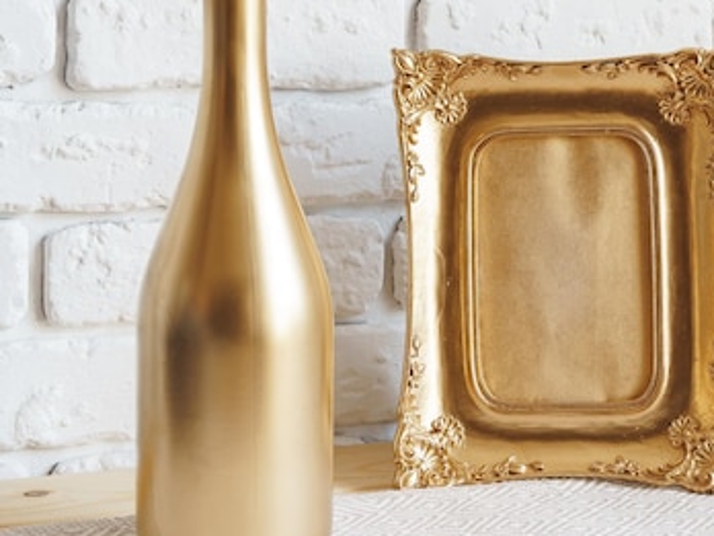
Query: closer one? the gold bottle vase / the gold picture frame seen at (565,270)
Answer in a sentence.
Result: The gold bottle vase sits closer.
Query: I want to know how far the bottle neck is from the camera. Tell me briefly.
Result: Approximately 1100 millimetres.
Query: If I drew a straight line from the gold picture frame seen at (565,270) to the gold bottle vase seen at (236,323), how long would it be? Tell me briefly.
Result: Straight line: 245 millimetres.
